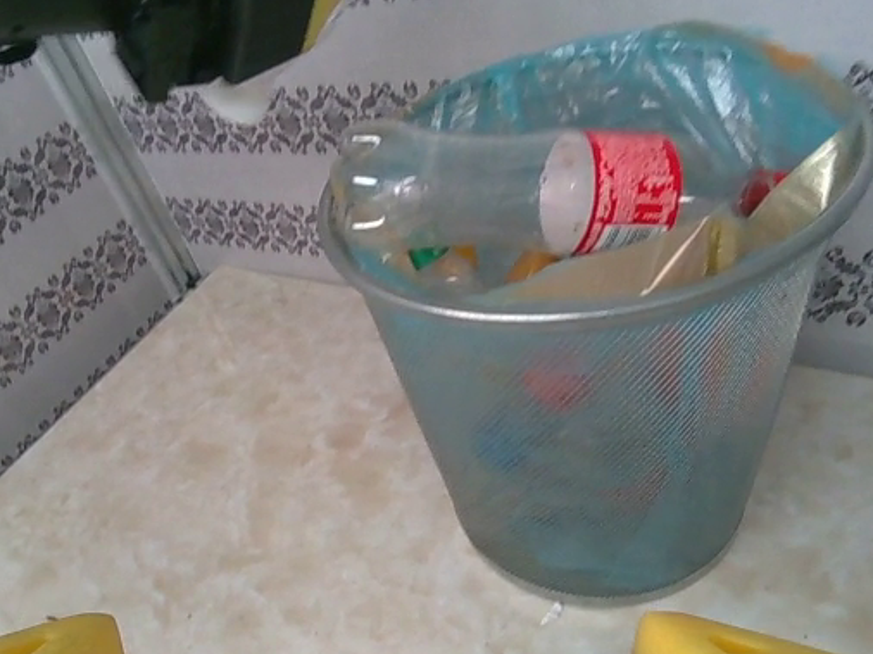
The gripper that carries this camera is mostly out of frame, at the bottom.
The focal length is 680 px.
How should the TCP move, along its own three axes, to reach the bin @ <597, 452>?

Right 11.1cm, down 10.1cm and forward 21.8cm.

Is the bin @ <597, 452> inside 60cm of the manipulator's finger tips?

Yes.

